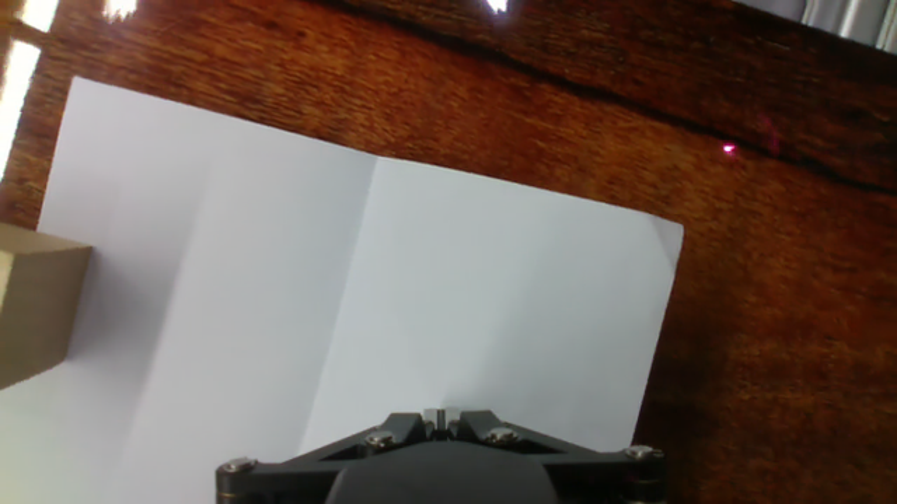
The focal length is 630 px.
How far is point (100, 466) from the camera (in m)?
0.308
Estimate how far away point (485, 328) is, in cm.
30.9
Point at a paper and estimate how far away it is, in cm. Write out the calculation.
Position in the image: (419, 322)
Endpoints: (82, 300), (632, 430)
Span in pixels = sqrt((632 - 82)^2 + (430 - 300)^2) = 565 px
Actual span: about 27.4 cm
Distance from the camera = focal length * actual span / span in pixels = 630 * 27.4 / 565 = 30.6 cm
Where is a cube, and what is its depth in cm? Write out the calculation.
Position in the image: (34, 304)
Endpoints: (46, 234), (46, 370)
Span in pixels = 370 - 234 = 136 px
Actual span: about 6.2 cm
Distance from the camera = focal length * actual span / span in pixels = 630 * 6.2 / 136 = 28.7 cm
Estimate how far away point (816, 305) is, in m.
0.312
